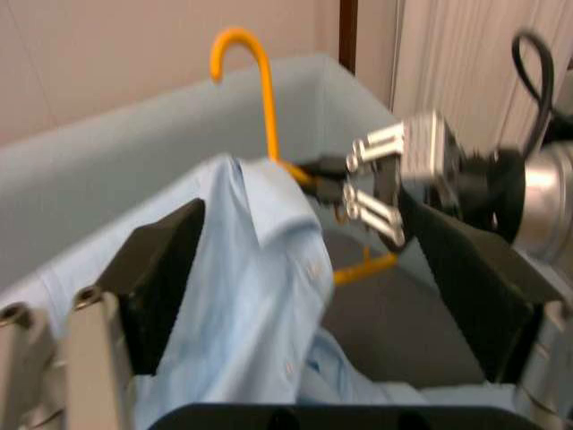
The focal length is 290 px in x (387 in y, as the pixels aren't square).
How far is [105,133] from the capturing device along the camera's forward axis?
21.08 inches

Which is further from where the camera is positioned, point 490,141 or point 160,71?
point 490,141

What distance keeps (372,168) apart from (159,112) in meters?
0.469

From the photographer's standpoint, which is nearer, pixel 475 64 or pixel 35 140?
pixel 35 140

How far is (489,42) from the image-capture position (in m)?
0.849

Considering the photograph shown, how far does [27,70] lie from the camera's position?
0.501 m

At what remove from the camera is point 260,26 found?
0.739 m

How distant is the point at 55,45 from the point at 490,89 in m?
1.110

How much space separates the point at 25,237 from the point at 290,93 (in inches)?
22.32

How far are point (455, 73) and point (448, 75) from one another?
2.1cm

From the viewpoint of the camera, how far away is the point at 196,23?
0.650 meters

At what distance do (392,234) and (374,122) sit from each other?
1.634ft

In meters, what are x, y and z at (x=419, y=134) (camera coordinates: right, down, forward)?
(0.113, -0.052, 0.243)

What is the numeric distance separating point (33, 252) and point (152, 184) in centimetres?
21.1

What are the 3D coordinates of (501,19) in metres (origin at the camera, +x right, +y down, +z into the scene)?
(0.612, -0.418, 0.811)

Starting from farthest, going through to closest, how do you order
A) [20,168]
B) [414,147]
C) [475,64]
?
1. [475,64]
2. [20,168]
3. [414,147]

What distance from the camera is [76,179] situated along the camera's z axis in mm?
509

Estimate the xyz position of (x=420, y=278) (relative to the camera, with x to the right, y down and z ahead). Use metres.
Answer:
(0.289, 0.097, 0.616)

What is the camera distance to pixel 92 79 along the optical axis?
567mm

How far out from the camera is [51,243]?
509 mm

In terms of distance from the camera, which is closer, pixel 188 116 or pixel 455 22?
pixel 188 116

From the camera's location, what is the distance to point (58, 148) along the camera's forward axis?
50.1 cm

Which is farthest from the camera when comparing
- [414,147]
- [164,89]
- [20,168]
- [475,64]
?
[475,64]
